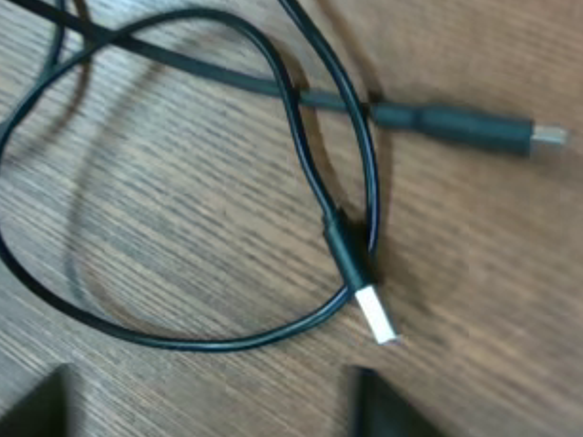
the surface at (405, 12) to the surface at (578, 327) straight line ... 8.5 cm
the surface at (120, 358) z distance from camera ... 18.2 cm
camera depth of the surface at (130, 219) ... 17.8 cm
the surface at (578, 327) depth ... 15.2 cm
